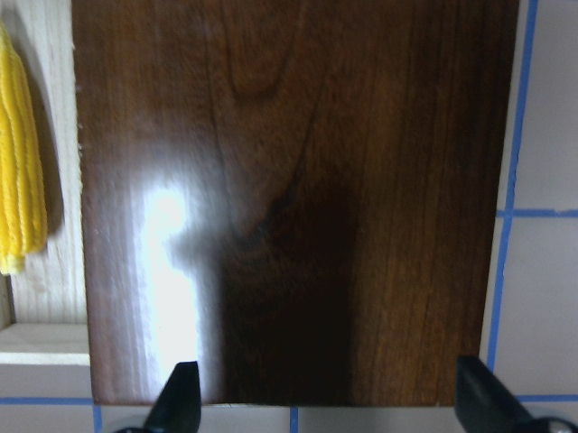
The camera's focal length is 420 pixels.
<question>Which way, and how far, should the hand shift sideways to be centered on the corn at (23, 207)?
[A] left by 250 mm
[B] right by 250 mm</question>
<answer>A</answer>
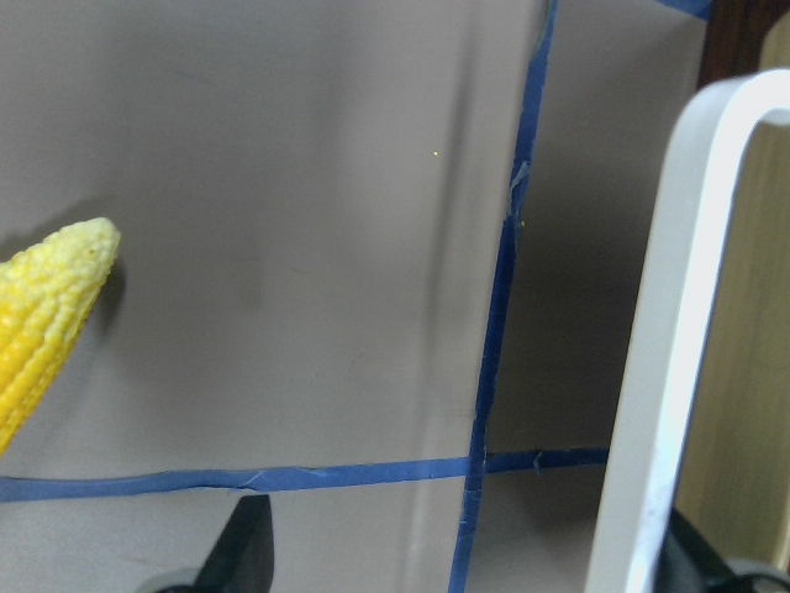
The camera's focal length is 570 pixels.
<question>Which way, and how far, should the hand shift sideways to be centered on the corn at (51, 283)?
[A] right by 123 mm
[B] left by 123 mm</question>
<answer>B</answer>
